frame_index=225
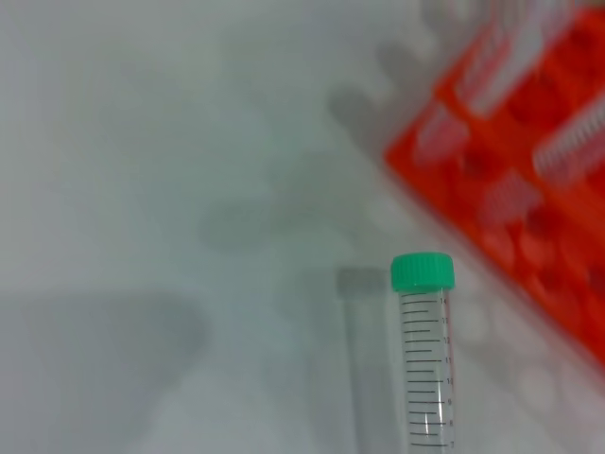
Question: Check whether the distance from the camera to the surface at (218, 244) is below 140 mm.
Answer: No.

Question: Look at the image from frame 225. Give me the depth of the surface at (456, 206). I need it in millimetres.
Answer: 238 mm.

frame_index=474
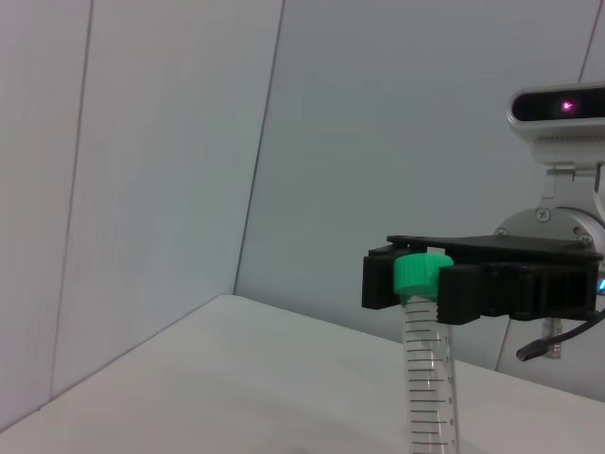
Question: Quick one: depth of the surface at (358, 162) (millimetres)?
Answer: 781 mm.

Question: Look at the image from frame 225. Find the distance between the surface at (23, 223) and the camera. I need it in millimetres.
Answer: 197 mm.

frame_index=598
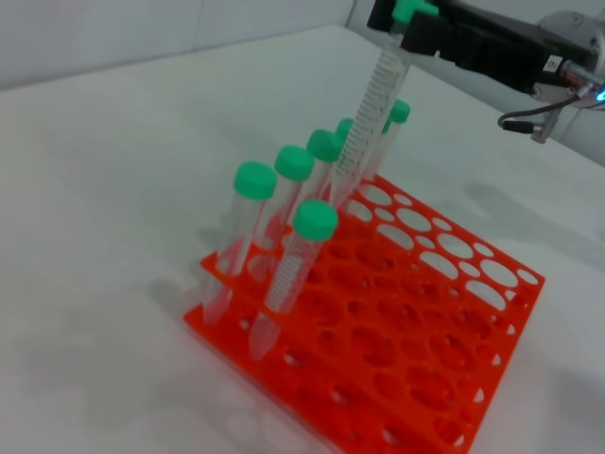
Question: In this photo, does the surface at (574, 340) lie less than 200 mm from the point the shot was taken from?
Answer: No.

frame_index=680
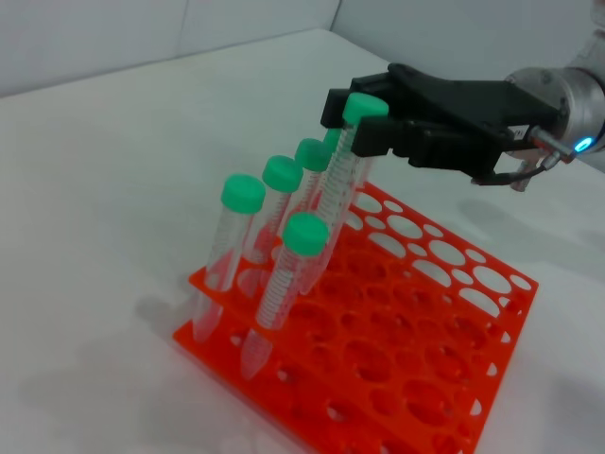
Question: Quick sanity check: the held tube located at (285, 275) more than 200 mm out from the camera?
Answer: Yes.

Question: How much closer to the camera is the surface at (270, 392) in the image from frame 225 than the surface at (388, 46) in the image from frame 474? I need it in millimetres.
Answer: 541 mm.

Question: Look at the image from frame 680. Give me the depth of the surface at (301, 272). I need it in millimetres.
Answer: 280 mm.

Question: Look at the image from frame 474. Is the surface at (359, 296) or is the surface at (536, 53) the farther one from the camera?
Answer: The surface at (359, 296).

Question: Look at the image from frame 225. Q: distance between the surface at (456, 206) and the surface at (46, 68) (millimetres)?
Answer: 168 mm.

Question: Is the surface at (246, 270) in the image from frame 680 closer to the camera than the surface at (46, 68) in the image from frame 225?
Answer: No.

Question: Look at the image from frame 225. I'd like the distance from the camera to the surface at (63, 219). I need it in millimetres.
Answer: 201 mm.

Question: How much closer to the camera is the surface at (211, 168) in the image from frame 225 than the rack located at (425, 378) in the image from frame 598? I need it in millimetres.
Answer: 96 mm.

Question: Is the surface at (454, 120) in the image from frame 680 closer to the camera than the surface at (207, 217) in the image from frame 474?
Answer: Yes.

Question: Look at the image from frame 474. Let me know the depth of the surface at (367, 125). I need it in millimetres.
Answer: 769 mm.

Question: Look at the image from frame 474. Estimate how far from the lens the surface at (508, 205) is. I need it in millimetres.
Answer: 736 mm.

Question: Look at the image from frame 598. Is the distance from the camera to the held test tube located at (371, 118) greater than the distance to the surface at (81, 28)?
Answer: No.

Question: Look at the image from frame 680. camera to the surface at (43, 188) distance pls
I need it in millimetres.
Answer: 409 mm.

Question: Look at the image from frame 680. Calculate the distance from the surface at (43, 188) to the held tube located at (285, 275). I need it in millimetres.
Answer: 220 mm.

